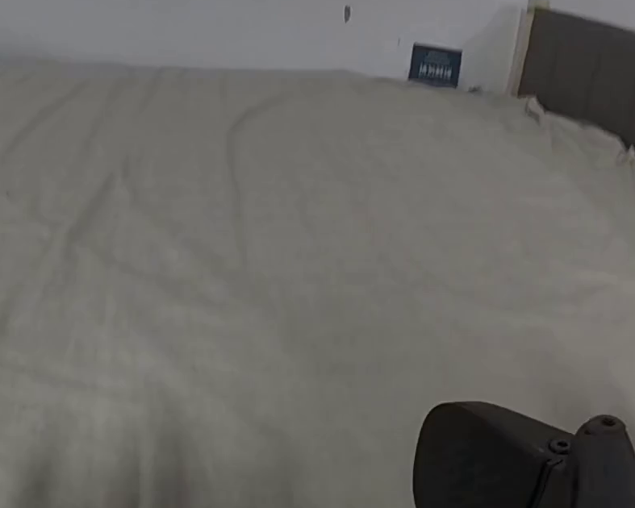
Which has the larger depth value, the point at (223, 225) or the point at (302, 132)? the point at (302, 132)
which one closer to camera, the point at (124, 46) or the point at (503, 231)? the point at (503, 231)
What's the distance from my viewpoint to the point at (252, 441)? 27.2 centimetres
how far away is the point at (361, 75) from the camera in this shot 120.0 centimetres
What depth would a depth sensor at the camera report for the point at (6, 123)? 55.3 centimetres
